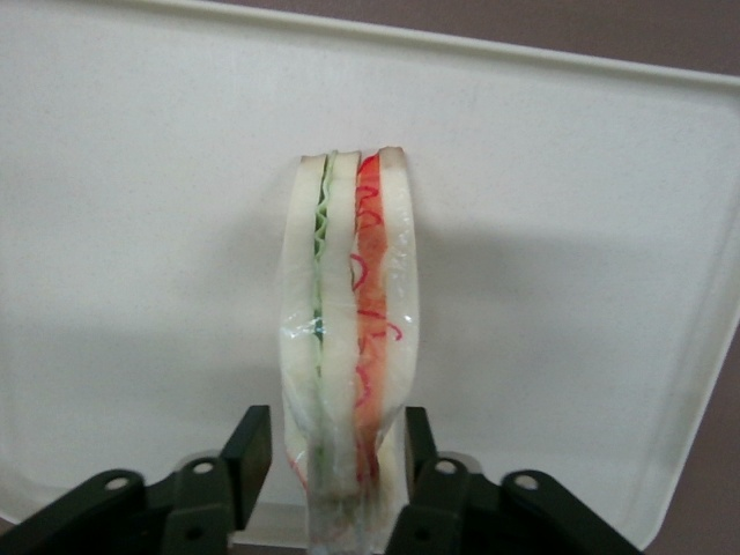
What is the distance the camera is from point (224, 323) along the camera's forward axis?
0.22 meters

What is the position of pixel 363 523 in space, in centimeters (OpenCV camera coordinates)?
(-0.3, 7.8, 14.5)

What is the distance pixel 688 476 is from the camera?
0.26 m

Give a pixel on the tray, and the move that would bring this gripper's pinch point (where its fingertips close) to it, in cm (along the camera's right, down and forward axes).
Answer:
(577,174), offset (10.6, -10.3, 4.1)

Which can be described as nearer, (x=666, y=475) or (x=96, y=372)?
(x=96, y=372)

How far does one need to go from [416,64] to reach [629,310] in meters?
0.16

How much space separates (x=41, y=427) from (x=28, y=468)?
2.8cm

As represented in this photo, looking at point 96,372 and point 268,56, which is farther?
point 96,372

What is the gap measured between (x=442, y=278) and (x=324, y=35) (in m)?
0.12

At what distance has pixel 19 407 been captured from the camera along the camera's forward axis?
0.23 metres

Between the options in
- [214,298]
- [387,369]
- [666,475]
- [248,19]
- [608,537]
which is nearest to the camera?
[608,537]

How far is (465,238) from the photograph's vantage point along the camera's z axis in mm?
212

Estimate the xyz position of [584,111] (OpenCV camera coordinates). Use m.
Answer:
(0.093, -0.076, 0.197)

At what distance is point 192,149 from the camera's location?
199 mm

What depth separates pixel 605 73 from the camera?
0.631 feet

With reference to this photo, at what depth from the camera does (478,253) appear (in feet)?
0.70

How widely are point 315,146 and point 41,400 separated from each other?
0.20 metres

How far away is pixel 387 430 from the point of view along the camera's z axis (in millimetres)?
152
